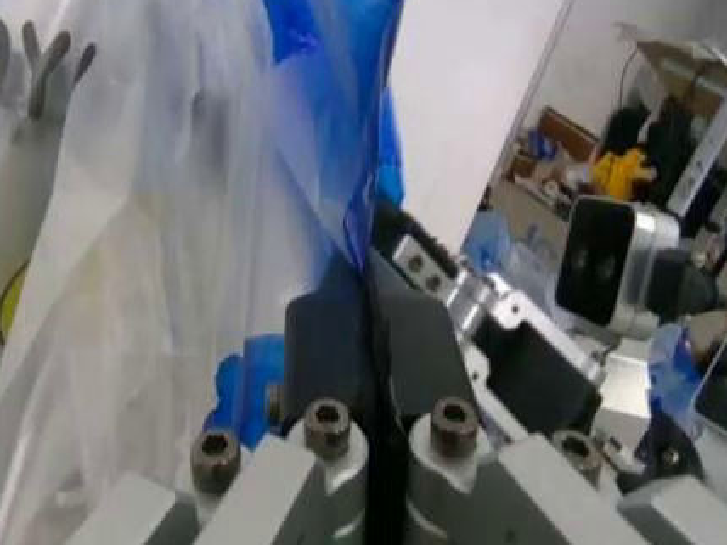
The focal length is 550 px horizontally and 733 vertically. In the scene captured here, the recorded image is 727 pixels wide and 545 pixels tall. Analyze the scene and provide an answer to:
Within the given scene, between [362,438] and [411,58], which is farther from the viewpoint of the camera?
[411,58]

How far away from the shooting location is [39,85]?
223 millimetres

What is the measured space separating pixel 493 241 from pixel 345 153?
1.026 meters

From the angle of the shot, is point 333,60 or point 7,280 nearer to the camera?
point 333,60

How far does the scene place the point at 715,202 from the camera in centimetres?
230.4

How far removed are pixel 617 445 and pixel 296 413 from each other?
0.192 metres

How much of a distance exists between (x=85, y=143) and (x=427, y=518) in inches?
8.70

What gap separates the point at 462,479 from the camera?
0.275 feet

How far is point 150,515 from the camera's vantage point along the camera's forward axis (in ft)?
0.229

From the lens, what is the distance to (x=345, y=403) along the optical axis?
9.7 centimetres

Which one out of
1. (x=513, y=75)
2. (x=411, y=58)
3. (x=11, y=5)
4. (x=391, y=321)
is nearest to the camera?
(x=391, y=321)

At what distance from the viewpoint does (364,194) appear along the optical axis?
13.2 centimetres

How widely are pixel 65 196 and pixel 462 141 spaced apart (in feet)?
1.443

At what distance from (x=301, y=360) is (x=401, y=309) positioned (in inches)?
0.93

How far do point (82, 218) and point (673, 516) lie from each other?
0.240m

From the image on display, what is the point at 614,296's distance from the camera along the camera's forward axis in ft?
0.791

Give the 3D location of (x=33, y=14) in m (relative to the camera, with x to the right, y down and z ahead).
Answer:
(-0.138, -0.081, 0.218)

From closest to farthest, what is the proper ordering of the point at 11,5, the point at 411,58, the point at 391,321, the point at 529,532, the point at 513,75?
the point at 529,532, the point at 391,321, the point at 11,5, the point at 411,58, the point at 513,75

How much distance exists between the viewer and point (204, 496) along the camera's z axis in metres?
0.082

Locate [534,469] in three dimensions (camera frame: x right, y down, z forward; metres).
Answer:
(0.022, 0.020, 0.075)

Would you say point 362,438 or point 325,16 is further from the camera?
point 325,16

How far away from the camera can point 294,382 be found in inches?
3.94

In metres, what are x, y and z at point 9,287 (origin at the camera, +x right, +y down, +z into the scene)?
(-0.159, 0.005, 0.232)
